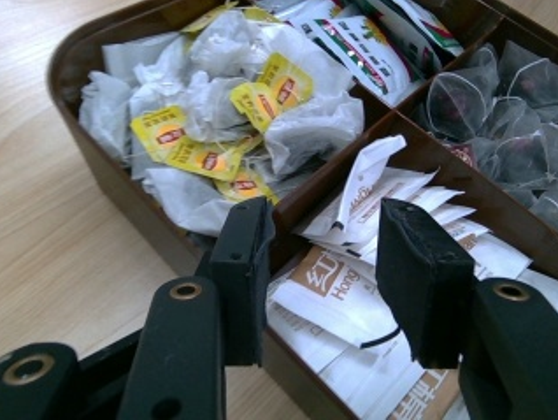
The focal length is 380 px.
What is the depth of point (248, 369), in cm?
17.4
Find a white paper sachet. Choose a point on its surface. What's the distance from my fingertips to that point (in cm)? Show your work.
Where the fingertips would meet: at (323, 234), depth: about 11.4 cm
White paper sachet: at (325, 294), depth: about 16.7 cm
Ahead = object depth - fingertip depth = 16.7 - 11.4 = 5.3 cm
Right of the fingertips: about 0.5 cm
Down from the fingertips: about 3.0 cm
Total distance = sqrt(ahead^2 + right^2 + down^2) = sqrt(5.3^2 + 0.5^2 + 3.0^2) = 6.1 cm
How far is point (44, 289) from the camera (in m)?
0.18
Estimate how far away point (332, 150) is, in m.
0.20
